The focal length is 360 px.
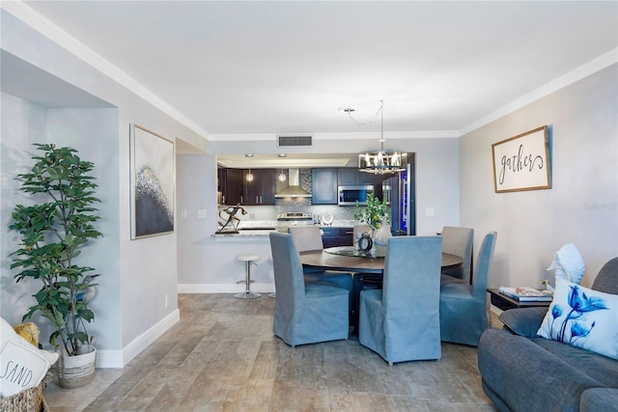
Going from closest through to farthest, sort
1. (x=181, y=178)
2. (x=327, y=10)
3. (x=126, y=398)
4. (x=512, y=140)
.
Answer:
(x=327, y=10), (x=126, y=398), (x=512, y=140), (x=181, y=178)

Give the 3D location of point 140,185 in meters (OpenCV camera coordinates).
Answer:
(-1.42, -0.17, 3.02)

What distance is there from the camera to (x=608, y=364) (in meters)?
1.72

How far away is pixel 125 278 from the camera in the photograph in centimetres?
281

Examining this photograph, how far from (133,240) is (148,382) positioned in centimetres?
109

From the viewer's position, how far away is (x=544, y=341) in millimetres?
2006

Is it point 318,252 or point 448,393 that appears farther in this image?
point 318,252

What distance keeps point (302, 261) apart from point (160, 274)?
1.40 metres

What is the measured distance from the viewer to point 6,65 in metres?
1.92

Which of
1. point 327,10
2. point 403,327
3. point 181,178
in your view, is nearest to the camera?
point 327,10

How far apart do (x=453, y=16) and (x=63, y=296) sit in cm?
318

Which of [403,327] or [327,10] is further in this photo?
[403,327]

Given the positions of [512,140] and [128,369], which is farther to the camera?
[512,140]

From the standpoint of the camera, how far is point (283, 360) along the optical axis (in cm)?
287

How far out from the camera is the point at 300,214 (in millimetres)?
7496

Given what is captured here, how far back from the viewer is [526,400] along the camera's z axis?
161 cm

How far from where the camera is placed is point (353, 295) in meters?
3.75

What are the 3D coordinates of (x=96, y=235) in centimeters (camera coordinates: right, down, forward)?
(-148, 21, 248)

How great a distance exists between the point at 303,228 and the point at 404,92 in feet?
6.41

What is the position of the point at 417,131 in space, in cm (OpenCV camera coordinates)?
(147, -101, 484)

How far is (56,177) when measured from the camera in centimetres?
227

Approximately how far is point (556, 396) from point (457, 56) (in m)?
2.06

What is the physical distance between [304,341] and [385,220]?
143 cm
